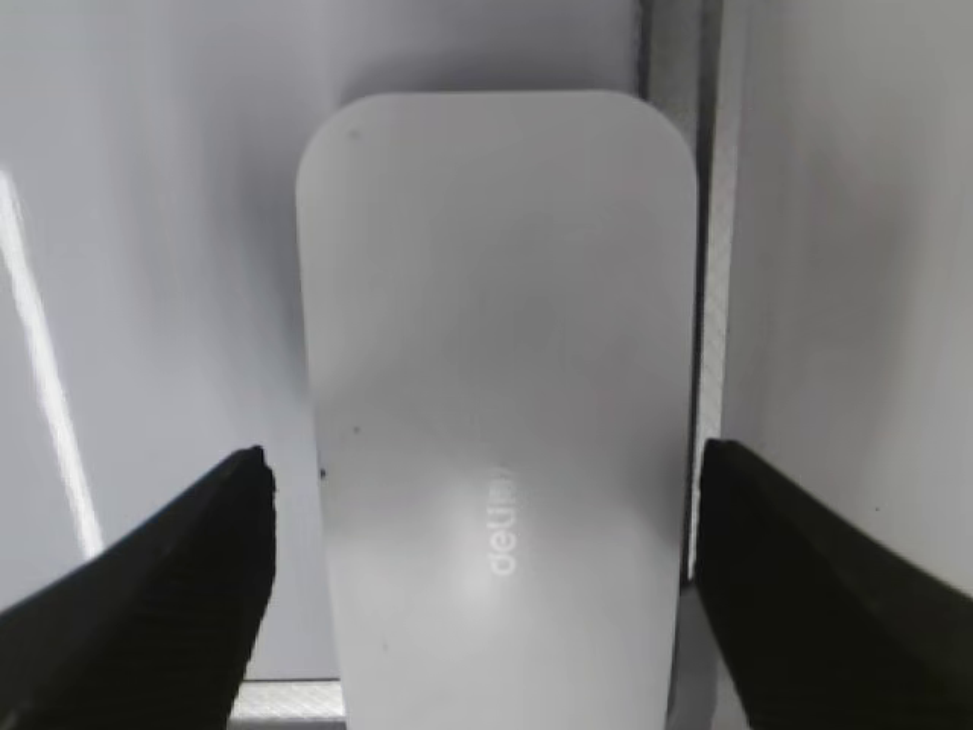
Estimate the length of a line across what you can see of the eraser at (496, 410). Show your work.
Real size: about 6.2 cm
Opposite edges: (313, 410), (687, 410)
Size in pixels = 687 - 313 = 374 px
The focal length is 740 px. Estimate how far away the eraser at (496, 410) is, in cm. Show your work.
Distance = focal length * real size / size in pixels = 740 * 6.2 / 374 = 12.3 cm
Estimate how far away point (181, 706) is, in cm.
8.7
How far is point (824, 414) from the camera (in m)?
0.166
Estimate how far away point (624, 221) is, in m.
0.116
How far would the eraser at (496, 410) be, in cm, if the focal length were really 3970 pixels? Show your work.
Distance = focal length * real size / size in pixels = 3970 * 6.2 / 374 = 65.8 cm
